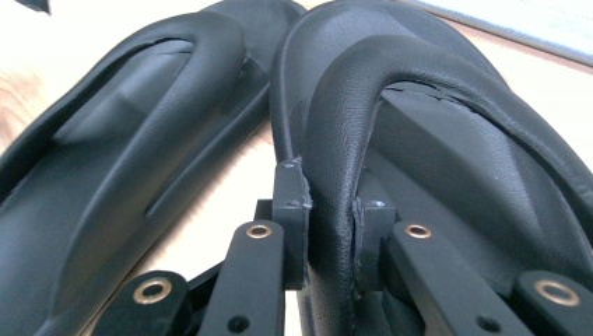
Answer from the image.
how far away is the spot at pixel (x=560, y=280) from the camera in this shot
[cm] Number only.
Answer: 5.7
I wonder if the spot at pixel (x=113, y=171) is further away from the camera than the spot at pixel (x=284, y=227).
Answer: Yes
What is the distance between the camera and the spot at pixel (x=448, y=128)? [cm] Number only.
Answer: 12.3
